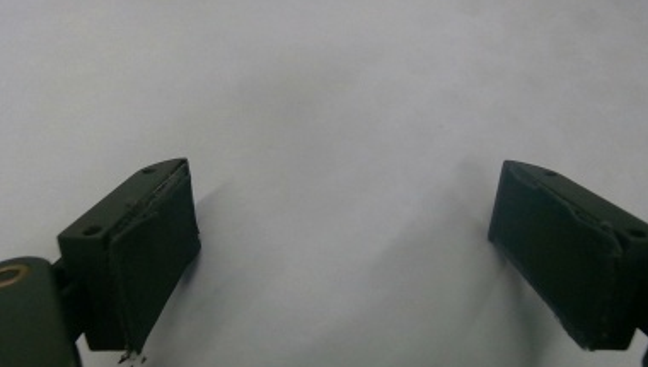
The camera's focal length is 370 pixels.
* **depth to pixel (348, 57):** 13.1cm
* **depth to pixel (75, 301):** 6.0cm
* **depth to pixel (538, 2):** 14.6cm
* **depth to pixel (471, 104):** 12.4cm
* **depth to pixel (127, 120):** 11.6cm
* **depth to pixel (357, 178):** 11.1cm
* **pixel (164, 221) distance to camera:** 7.6cm
